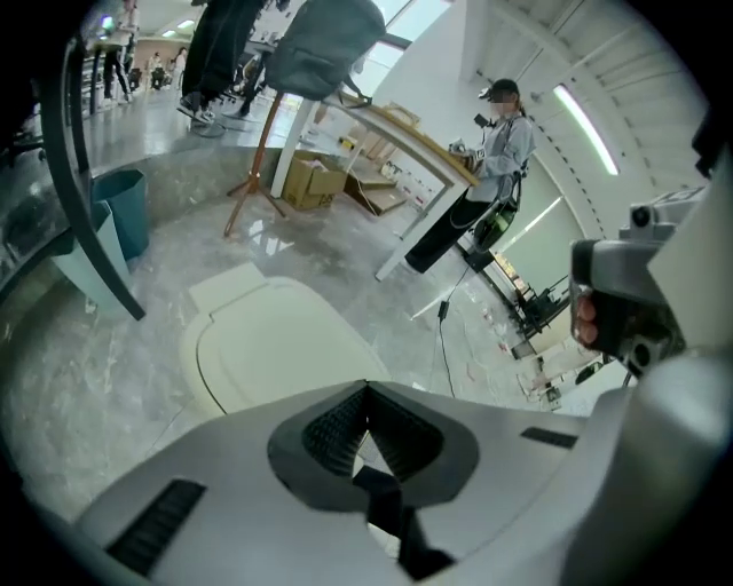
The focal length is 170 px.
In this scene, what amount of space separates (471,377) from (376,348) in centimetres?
82.2

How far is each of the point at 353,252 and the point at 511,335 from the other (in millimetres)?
2848

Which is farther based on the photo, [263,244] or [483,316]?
[483,316]

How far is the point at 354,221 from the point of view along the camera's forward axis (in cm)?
142.1

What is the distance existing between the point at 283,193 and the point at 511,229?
13.158 ft

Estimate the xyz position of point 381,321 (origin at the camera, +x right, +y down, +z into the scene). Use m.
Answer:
(0.082, 0.144, 0.913)

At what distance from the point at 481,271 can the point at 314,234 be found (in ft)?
11.767

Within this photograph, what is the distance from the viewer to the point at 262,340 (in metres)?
0.186

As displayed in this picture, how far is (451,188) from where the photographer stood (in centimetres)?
67.0

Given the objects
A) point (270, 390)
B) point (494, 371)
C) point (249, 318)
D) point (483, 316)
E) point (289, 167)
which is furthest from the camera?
point (483, 316)

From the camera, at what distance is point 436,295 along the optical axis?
4.769 ft

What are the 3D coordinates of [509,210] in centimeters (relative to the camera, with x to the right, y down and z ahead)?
(98.5, -58.5, 92.3)

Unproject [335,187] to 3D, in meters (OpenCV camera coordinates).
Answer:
(-0.234, -0.792, 1.141)

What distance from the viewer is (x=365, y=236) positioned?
1365 mm

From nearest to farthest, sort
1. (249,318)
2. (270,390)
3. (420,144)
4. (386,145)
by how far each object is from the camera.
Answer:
1. (270,390)
2. (249,318)
3. (420,144)
4. (386,145)

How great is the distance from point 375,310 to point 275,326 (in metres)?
0.749

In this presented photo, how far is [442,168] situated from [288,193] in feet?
3.171

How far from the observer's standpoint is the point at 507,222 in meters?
0.976

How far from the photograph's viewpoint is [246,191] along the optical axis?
0.672m

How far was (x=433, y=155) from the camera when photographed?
0.612m

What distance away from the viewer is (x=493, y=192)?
0.827 metres

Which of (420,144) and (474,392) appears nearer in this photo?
(420,144)

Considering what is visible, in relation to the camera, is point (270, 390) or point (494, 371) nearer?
point (270, 390)
